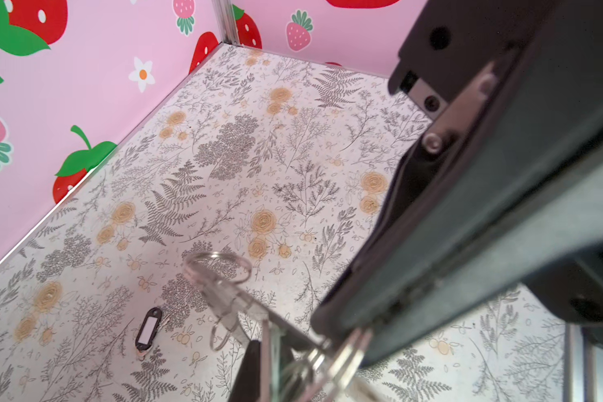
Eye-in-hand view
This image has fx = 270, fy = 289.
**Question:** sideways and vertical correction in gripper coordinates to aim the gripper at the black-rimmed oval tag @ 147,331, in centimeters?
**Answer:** 15.4 centimeters to the left / 21.2 centimeters down

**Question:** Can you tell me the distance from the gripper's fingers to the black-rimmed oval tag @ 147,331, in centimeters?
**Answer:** roughly 31.8 centimeters

